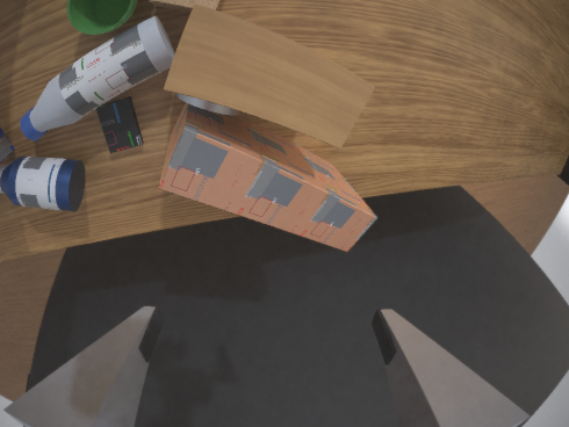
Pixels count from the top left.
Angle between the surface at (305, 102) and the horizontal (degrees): 0
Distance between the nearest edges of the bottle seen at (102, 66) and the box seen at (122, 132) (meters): 0.006
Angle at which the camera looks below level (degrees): 49
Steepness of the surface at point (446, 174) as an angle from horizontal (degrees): 0
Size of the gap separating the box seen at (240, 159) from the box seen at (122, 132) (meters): 0.030
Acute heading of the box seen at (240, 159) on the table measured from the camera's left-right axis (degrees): 34
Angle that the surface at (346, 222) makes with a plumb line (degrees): 90
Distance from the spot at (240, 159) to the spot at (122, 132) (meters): 0.144
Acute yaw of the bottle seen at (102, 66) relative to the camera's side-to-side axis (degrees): 14
